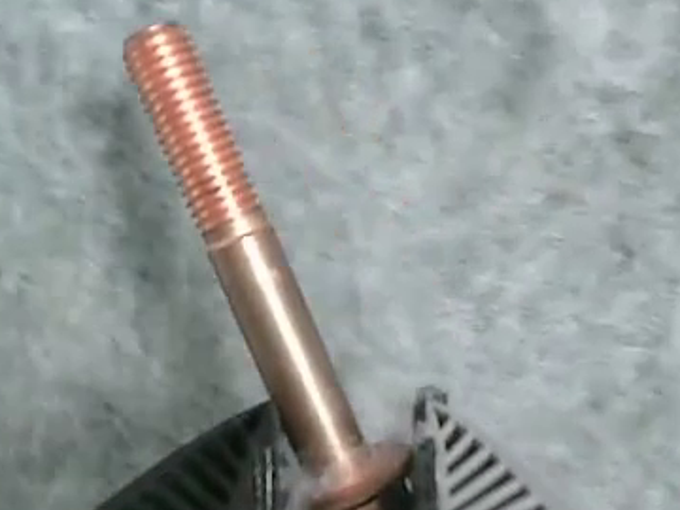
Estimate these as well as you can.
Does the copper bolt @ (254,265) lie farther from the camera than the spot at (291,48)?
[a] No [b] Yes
[a] No
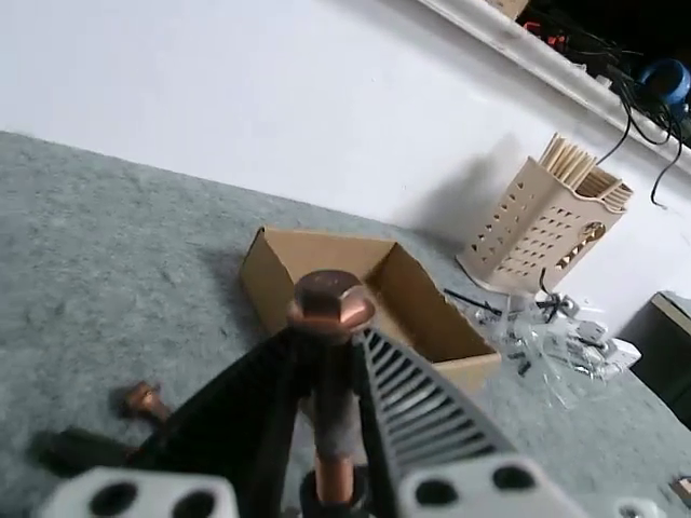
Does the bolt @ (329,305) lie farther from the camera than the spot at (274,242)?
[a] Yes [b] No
[b] No
